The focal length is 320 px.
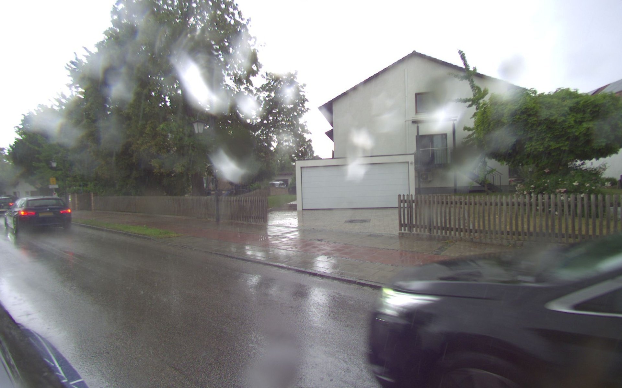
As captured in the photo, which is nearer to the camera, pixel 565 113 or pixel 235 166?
pixel 565 113

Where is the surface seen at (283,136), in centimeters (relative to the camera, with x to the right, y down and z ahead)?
(-136, -335, 1964)

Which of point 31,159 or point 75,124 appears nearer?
point 75,124

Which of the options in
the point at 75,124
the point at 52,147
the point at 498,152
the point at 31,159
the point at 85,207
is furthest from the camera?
the point at 31,159

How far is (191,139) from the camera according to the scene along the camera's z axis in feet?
57.5

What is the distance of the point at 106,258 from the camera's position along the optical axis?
7772 mm

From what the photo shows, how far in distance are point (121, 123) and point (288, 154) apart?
11057mm

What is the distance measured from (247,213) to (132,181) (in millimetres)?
11523

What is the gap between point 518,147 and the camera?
411 inches

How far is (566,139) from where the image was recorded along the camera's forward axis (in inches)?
361

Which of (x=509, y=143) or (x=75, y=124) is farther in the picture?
(x=75, y=124)

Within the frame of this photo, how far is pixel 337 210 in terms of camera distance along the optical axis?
16.8m

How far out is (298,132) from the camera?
2066cm

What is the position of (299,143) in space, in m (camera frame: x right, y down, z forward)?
(-0.42, -2.89, 19.30)

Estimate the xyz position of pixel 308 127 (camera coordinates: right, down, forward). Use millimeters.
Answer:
(159, -4404, 22500)

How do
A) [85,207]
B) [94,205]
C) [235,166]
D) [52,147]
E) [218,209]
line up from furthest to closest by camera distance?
1. [52,147]
2. [85,207]
3. [94,205]
4. [235,166]
5. [218,209]

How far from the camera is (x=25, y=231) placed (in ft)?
38.8

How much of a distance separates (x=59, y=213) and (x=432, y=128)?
20530mm

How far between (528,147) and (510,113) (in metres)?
1.14

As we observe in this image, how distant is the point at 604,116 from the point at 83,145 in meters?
25.5

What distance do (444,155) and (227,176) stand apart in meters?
13.9

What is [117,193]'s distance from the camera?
22.6m

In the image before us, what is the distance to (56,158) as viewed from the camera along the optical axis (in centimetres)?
3256
